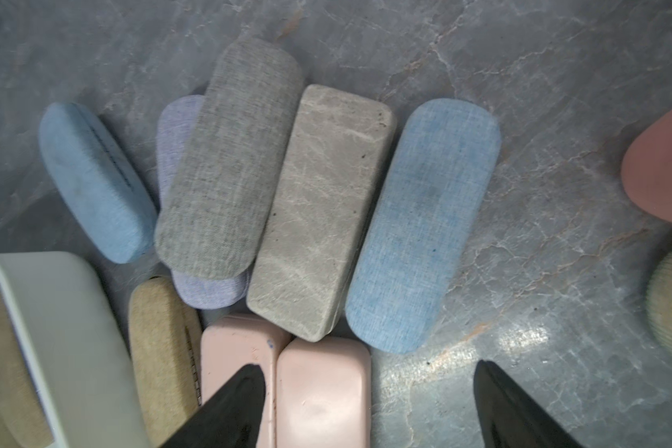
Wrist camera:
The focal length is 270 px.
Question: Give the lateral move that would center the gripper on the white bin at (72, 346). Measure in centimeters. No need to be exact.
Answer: 26 cm left

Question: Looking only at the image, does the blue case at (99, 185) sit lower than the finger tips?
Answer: no

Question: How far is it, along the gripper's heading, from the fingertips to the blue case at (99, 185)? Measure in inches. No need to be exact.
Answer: roughly 6 in

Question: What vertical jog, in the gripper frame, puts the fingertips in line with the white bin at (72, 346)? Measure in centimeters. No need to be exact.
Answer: 10 cm down

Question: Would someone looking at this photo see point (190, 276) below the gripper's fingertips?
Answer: no

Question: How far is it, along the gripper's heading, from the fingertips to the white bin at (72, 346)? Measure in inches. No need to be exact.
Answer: roughly 4 in

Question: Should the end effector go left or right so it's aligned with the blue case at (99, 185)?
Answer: left

